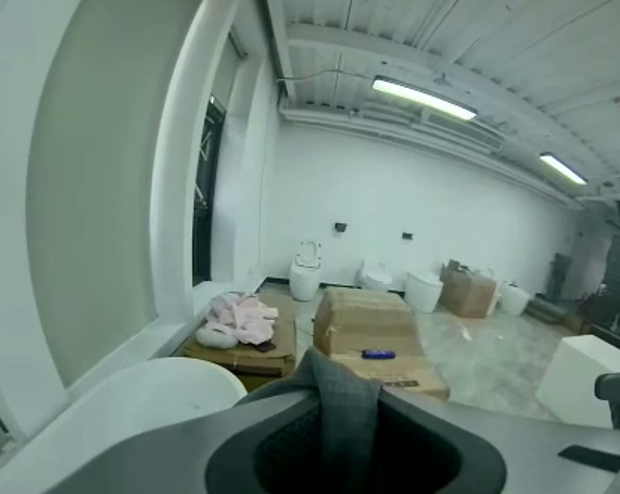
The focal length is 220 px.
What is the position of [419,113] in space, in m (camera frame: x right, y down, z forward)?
(1.562, -2.068, 2.971)

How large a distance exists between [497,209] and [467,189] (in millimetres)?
805

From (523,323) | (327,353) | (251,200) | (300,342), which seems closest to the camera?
(327,353)

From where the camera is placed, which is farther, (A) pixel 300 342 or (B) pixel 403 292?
(B) pixel 403 292

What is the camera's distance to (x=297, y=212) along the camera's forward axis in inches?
141.89

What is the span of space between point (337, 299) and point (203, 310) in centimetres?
96.2

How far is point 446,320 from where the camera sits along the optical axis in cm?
283.3

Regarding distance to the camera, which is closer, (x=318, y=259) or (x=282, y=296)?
(x=282, y=296)

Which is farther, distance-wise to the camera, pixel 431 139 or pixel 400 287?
pixel 400 287

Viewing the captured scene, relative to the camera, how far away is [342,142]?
11.414 ft

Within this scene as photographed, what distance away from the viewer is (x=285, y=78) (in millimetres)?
2484

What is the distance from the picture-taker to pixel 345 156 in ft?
11.487

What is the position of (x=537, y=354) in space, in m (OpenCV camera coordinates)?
(2.882, 1.313, 1.808)

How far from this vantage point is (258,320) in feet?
3.559

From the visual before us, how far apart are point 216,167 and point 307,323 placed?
6.041 feet

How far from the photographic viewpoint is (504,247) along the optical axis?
3575 mm

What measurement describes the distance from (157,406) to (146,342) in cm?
44.1

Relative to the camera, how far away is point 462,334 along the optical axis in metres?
2.421

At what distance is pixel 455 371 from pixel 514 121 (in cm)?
336.5

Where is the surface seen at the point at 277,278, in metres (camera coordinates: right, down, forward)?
(-0.537, 0.523, 3.745)

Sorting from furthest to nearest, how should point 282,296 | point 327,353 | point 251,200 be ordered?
point 251,200 > point 282,296 > point 327,353

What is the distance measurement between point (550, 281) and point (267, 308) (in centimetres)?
632.4

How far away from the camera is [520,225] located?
11.502 feet
